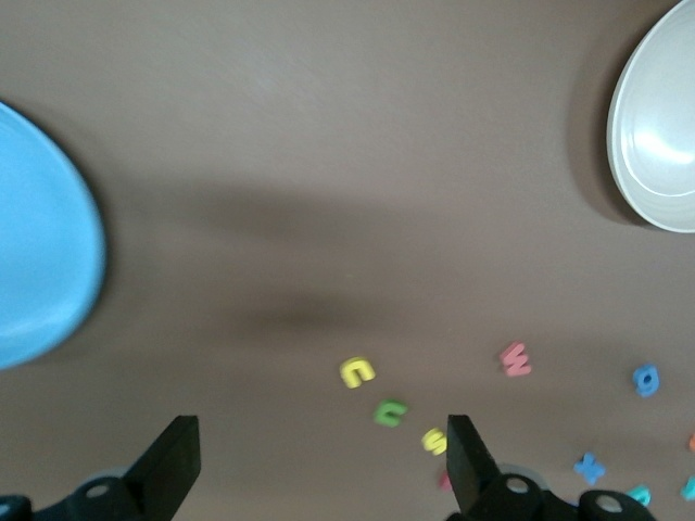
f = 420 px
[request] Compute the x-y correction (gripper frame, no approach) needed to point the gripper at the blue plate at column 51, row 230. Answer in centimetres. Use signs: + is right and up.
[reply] -20.1, 7.5
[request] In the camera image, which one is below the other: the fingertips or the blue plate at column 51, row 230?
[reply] the fingertips
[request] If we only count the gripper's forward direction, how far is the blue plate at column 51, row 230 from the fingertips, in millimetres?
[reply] 137
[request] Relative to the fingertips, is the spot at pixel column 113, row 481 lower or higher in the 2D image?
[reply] lower
